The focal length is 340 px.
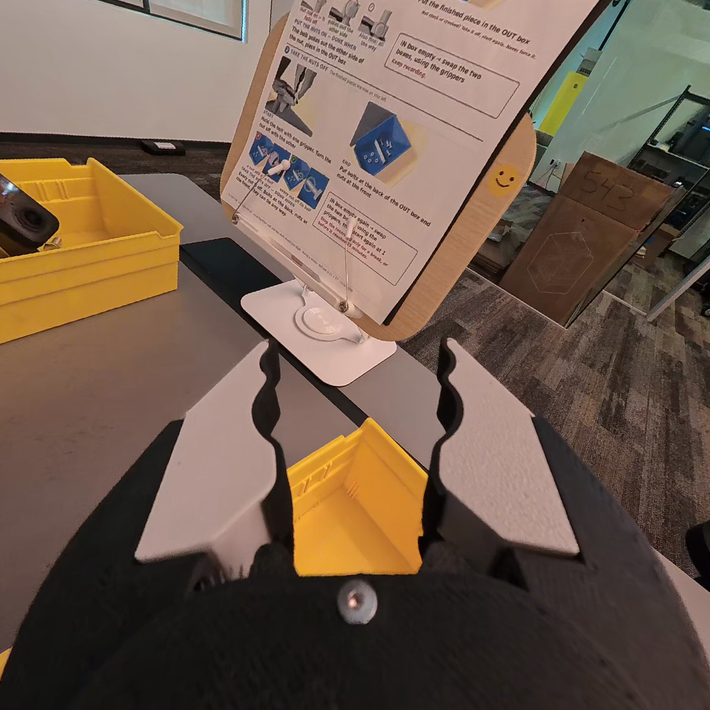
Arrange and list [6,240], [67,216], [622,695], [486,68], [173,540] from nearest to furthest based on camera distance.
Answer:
[622,695]
[173,540]
[486,68]
[6,240]
[67,216]

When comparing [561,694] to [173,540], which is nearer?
[561,694]

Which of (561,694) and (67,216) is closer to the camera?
(561,694)

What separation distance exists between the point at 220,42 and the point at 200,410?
3635 mm

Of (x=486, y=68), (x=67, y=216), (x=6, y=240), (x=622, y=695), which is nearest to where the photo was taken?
(x=622, y=695)

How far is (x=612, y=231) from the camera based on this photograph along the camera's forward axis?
6.732 feet

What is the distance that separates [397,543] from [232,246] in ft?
1.87

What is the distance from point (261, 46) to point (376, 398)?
3.63 m

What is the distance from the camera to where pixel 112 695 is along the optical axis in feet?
0.13

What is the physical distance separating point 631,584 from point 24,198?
0.52 m

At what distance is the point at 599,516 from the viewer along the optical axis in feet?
0.21

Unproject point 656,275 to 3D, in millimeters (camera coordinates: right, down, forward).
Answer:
(3857, -996, 4250)

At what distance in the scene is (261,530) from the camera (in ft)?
0.23

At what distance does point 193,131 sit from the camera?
288.7cm

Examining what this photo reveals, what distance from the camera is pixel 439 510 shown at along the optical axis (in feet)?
0.23

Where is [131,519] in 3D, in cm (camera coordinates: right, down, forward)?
(-4.3, 3.2, 6.5)

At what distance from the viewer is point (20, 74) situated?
6.715 ft

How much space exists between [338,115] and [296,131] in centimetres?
5.7

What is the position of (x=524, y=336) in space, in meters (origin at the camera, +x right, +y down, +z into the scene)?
(1.125, -0.107, 2.200)

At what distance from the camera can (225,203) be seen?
0.45 m

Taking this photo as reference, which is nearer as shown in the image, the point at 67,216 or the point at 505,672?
the point at 505,672

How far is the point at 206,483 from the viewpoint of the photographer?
0.07m

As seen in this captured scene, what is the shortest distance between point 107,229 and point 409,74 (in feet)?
1.70
